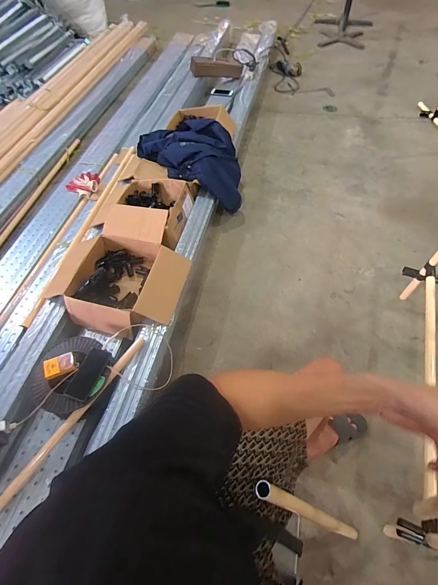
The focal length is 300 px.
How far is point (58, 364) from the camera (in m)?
0.946
